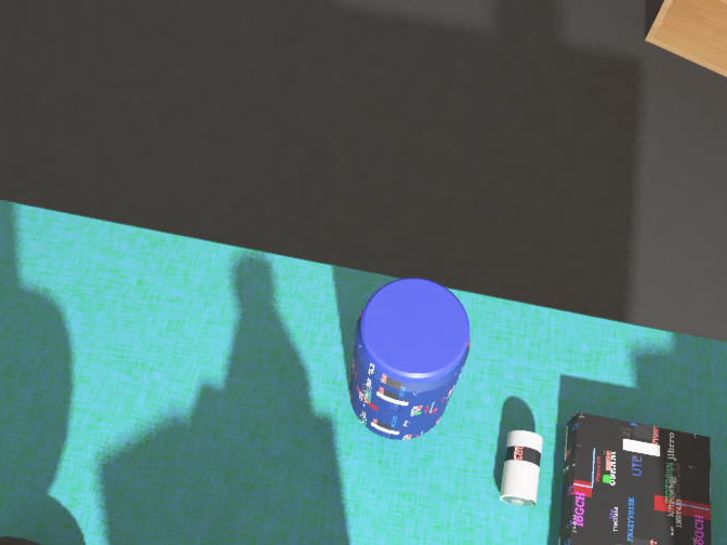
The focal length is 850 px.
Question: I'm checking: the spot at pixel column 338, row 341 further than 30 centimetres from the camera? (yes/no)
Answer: Yes

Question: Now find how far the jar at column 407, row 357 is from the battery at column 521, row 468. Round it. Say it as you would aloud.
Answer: Fifteen centimetres

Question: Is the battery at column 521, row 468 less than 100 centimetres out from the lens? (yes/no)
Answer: Yes

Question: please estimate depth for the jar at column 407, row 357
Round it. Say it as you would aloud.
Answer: Fifty-four centimetres

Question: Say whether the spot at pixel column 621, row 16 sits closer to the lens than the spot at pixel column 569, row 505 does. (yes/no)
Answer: No

